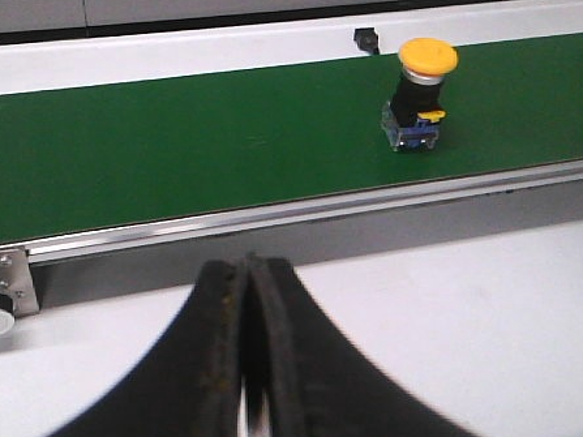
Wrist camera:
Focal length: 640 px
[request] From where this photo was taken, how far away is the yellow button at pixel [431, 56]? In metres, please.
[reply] 0.418 m, roughly.
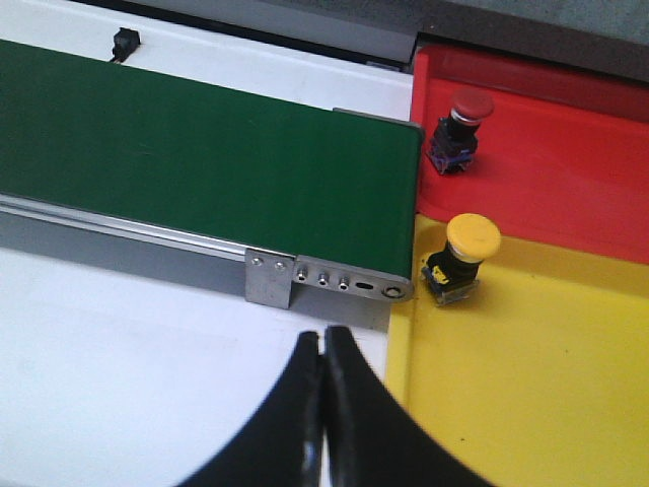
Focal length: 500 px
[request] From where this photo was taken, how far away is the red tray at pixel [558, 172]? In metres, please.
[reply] 0.501 m, roughly.
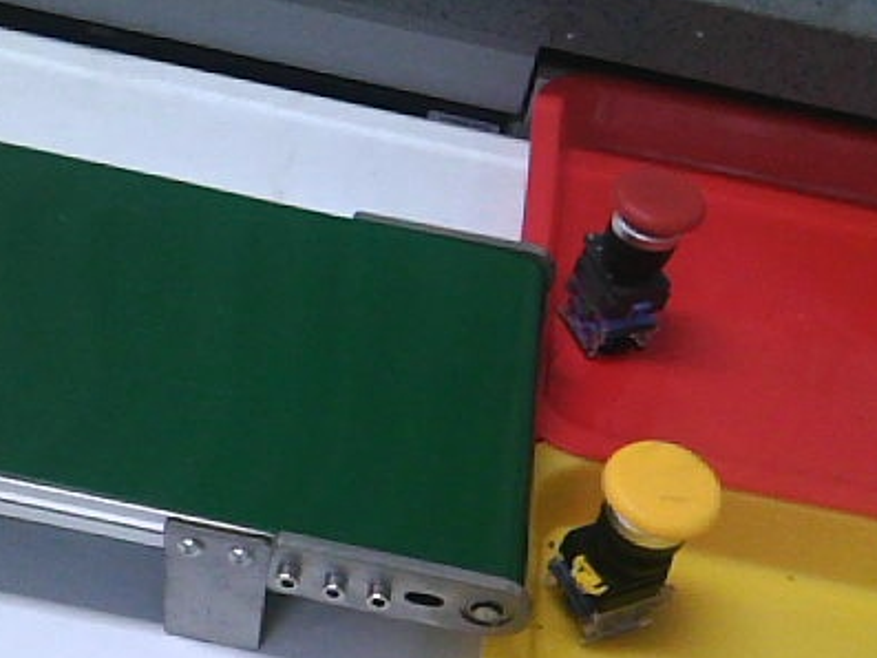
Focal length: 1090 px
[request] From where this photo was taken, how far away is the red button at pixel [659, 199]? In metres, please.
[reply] 0.431 m, roughly.
